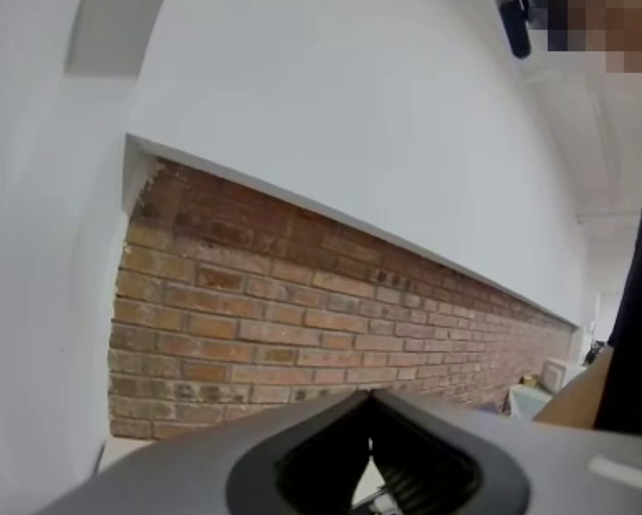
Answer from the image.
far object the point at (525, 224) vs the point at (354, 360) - the point at (525, 224)
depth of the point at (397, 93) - 26.5 in
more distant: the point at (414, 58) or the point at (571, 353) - the point at (571, 353)
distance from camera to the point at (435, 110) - 30.0 in
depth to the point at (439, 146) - 30.1 in
